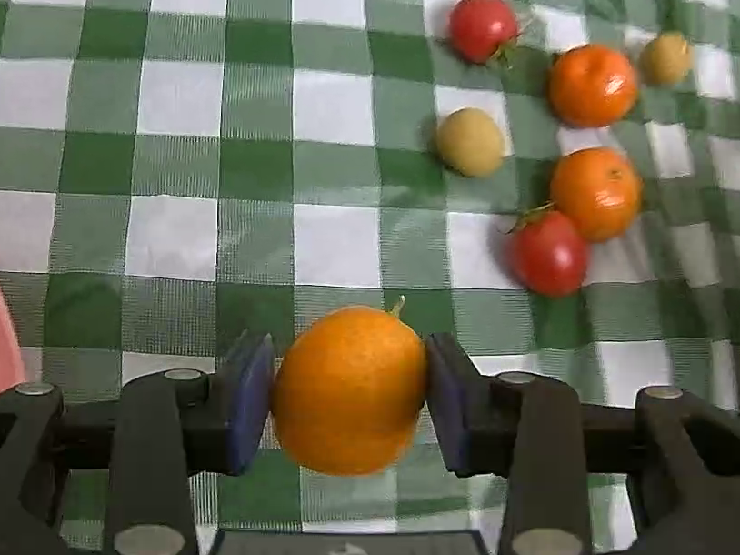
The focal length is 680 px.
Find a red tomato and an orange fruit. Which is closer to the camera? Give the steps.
Red tomato: pixel (549, 254), depth: about 24.5 cm
Orange fruit: pixel (347, 401), depth: about 12.3 cm
Depths: 12.3 < 24.5
Closer: orange fruit
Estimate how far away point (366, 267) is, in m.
0.246
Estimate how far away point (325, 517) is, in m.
0.206
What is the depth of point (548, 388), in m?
0.097
